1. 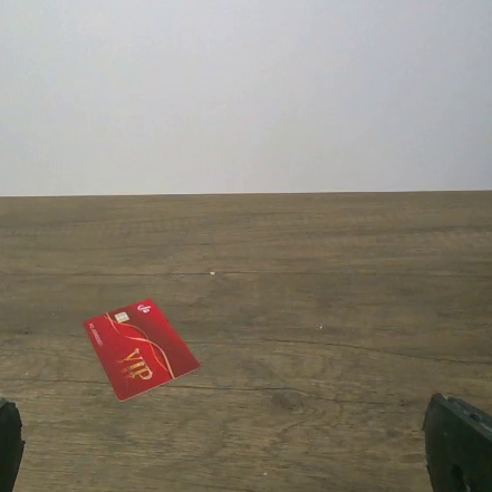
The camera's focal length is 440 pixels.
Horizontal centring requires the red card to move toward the right.
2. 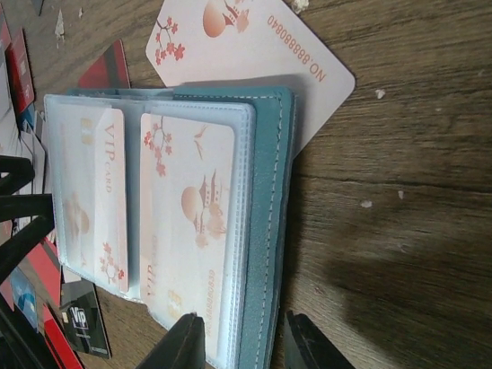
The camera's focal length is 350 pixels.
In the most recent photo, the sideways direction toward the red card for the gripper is left.
